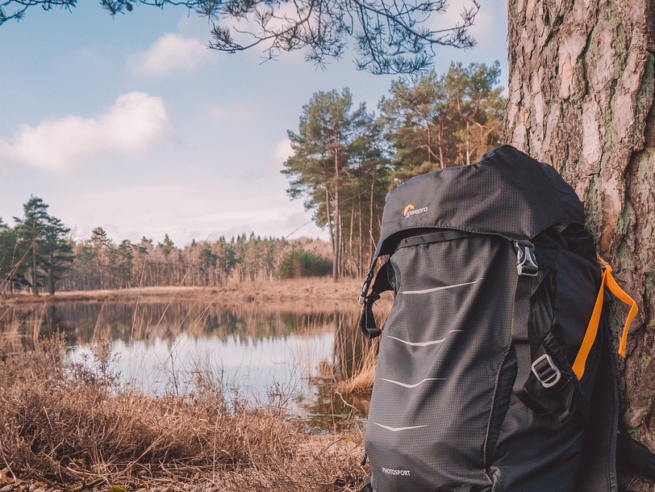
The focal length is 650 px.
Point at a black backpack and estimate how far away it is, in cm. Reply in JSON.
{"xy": [519, 386], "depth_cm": 82.6}
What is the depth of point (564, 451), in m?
0.858
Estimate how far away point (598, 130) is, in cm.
96.8
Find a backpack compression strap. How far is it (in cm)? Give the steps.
Location: (539, 355)
Edges: (516, 242), (560, 421)
Size in the image = sqrt((560 - 516)^2 + (421 - 242)^2) = 184 px
Physical size ≈ 23.4 cm
Depth = focal length * physical size / size in the image = 650 * 23.4 / 184 = 82.7 cm
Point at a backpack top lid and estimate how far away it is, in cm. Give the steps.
Location: (485, 198)
Edges: (386, 207), (573, 192)
Size in the image = sqrt((573 - 386)^2 + (207 - 192)^2) = 188 px
Physical size ≈ 25.6 cm
Depth = focal length * physical size / size in the image = 650 * 25.6 / 188 = 88.5 cm
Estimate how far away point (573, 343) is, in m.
0.861
